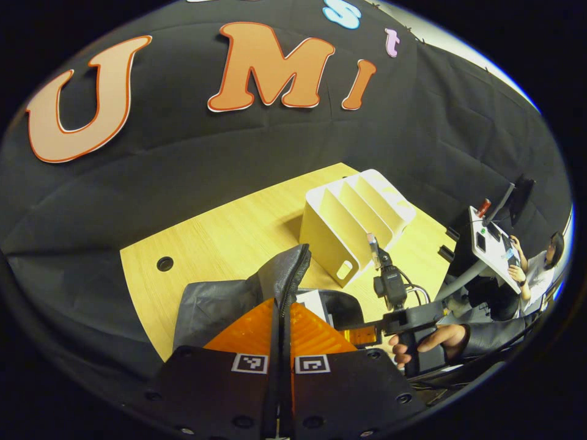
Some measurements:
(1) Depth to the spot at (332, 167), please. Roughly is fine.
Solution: 106 cm
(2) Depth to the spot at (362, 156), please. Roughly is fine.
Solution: 115 cm
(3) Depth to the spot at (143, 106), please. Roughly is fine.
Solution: 26 cm
